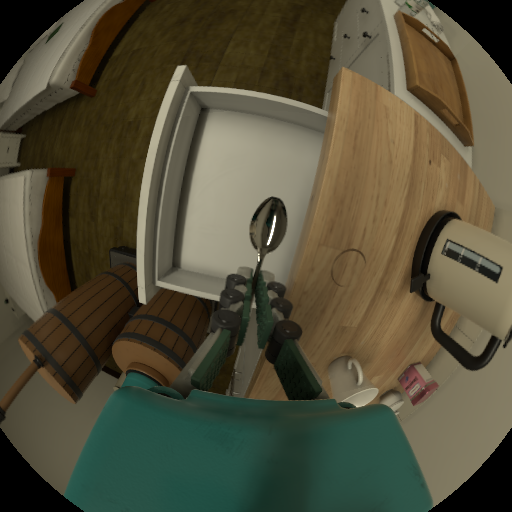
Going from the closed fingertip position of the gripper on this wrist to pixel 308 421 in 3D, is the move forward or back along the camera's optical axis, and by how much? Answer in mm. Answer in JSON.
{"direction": "back", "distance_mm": 116}

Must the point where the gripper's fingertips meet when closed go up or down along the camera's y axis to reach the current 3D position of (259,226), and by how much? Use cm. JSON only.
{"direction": "up", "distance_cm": 5.1}

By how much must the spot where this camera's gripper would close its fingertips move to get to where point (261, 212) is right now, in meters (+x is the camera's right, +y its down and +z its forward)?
(0.006, -0.061, -0.005)

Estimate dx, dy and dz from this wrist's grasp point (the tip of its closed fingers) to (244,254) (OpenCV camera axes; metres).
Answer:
(-0.023, -0.030, 0.244)

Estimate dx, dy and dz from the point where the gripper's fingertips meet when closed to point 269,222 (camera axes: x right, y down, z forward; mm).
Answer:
(13, -54, 0)

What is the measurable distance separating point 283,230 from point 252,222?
0.025 m

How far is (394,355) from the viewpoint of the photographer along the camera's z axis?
0.319 meters

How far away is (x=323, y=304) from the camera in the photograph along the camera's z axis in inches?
10.22

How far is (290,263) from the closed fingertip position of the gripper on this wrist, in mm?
264

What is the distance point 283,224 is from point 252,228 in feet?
0.081

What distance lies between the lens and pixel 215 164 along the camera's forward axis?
1.090 feet

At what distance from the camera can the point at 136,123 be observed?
87.6 centimetres

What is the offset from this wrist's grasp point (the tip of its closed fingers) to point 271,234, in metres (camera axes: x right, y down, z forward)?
(0.014, -0.044, 0.003)

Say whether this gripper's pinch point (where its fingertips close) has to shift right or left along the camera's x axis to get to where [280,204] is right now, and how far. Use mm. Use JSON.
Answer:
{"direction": "right", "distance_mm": 20}

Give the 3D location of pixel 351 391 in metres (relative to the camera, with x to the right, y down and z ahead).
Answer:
(0.152, 0.215, 0.212)

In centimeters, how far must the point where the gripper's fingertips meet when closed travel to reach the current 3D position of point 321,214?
13.5

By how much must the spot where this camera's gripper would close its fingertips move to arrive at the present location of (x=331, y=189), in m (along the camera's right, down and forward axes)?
(0.096, -0.110, 0.061)

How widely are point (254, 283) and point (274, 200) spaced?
0.228 ft

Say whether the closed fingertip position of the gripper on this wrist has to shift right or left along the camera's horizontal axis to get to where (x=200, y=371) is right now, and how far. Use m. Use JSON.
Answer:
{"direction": "left", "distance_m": 0.018}

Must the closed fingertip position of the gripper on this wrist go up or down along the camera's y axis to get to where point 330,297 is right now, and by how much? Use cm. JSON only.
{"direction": "down", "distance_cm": 3.5}
